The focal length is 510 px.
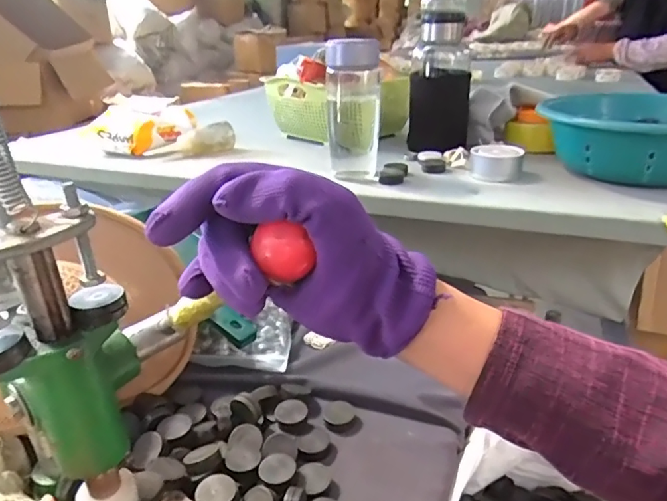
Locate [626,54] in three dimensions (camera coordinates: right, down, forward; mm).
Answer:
(1026, -687, 1777)

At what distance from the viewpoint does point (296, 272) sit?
0.250 metres

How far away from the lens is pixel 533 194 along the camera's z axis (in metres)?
0.601

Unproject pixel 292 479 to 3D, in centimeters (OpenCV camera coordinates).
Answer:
(-3.7, 20.3, 45.1)

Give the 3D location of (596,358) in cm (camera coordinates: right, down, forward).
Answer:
(14.1, 5.8, 27.3)

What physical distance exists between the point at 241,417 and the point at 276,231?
33.0 cm

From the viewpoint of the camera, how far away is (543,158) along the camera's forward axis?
2.445ft

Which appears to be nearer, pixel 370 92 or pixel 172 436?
pixel 172 436

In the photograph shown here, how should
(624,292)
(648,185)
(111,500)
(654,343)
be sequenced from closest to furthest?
(111,500), (648,185), (624,292), (654,343)

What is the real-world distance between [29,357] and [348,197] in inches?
7.92

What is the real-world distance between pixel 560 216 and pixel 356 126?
285 millimetres

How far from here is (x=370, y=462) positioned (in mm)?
490

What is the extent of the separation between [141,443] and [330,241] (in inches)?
12.97

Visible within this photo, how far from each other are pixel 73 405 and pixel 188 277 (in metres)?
0.122

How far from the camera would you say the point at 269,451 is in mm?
476

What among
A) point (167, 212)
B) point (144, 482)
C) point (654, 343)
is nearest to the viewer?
point (167, 212)

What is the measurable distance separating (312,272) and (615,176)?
50.8 cm

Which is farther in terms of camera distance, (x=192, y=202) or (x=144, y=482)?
(x=144, y=482)

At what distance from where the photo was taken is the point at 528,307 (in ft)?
2.231

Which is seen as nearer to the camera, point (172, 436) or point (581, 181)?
point (172, 436)

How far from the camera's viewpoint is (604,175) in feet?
2.030

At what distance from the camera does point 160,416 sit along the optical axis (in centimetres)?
50.9

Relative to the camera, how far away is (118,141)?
33.03 inches
